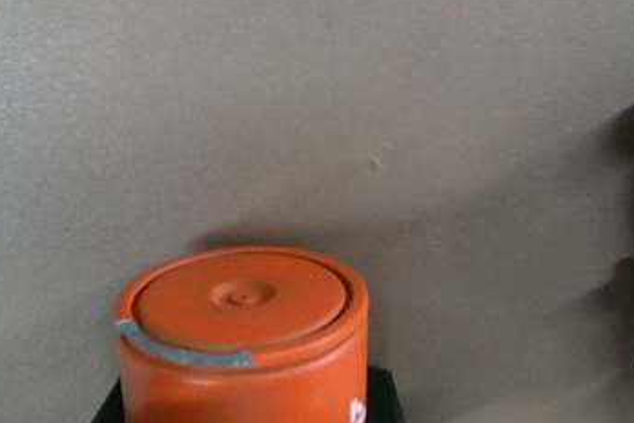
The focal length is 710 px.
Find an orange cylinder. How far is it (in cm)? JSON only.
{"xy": [243, 409], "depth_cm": 11.0}
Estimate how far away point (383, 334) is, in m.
0.15
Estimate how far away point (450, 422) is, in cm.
15.6
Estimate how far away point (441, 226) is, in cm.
14.6
